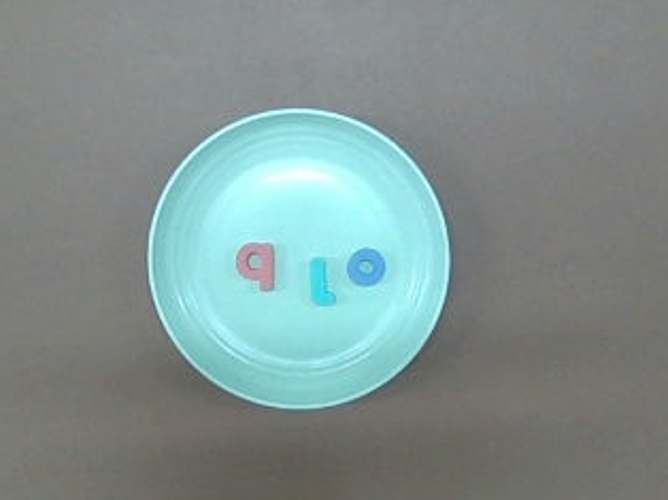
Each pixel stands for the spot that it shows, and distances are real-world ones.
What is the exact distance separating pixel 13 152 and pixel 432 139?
283mm

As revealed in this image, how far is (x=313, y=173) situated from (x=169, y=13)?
142mm

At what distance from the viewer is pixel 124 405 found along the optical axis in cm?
56.9

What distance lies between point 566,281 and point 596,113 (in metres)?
0.114

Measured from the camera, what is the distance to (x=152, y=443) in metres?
0.572

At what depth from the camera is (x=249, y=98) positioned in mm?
552

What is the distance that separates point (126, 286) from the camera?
1.844 ft

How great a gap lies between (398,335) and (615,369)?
15.5 centimetres

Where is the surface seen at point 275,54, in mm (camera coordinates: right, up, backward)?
(-39, 130, -550)

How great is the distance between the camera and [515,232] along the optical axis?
22.14 inches

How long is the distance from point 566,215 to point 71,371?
356mm

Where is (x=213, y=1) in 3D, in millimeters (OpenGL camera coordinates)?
(-80, 164, -546)

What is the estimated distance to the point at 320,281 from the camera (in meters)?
0.556

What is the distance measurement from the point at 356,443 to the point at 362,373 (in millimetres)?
58

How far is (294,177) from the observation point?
551mm

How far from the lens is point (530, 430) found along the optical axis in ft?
1.884

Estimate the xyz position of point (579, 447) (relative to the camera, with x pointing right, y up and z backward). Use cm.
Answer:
(17.1, -13.8, -57.6)

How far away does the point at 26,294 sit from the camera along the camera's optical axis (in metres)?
0.561
